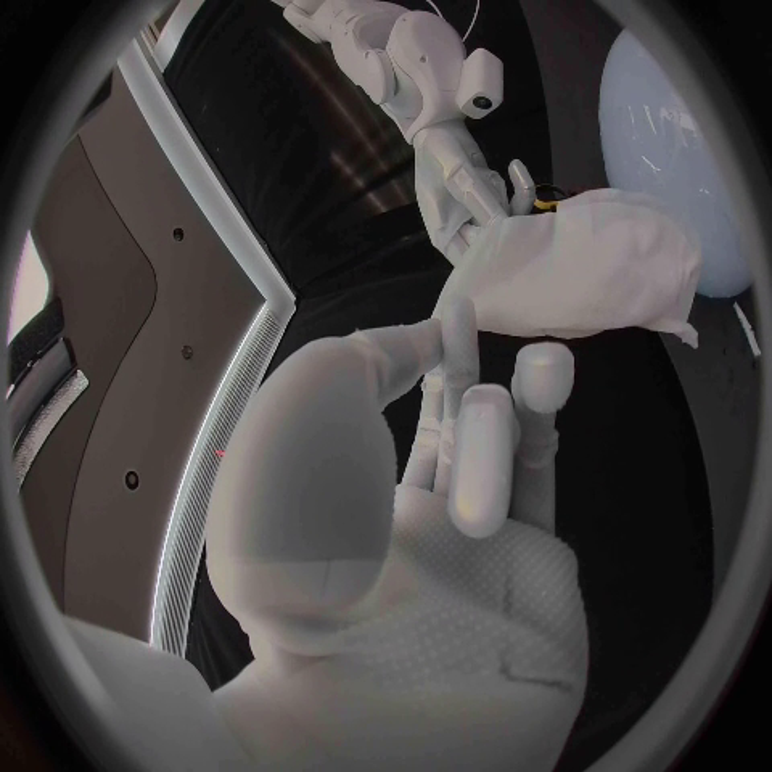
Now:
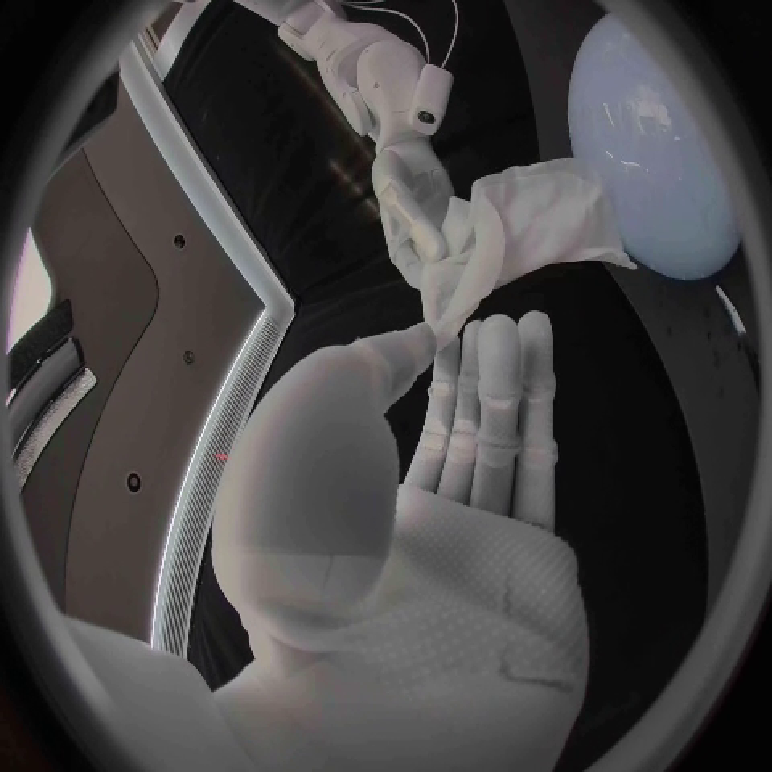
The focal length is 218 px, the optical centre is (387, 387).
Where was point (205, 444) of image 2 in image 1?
[203, 440]
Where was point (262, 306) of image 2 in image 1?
[263, 300]
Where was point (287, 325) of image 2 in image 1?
[287, 321]
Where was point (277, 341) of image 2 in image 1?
[277, 337]
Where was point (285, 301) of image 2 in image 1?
[286, 295]
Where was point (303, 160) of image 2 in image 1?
[305, 151]
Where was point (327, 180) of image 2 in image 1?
[329, 173]
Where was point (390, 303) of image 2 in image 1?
[391, 299]
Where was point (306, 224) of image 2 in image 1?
[307, 217]
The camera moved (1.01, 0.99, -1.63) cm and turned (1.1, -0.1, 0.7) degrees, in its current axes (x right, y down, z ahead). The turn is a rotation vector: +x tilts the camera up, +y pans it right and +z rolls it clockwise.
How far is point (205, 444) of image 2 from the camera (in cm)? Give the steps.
Match in image 1: (203, 440)
Lens distortion: too large to triangulate
Depth by eye ≈ 92.0 cm
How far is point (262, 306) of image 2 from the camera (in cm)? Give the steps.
Match in image 1: (263, 300)
Lens distortion: too large to triangulate
Depth by eye ≈ 130.5 cm
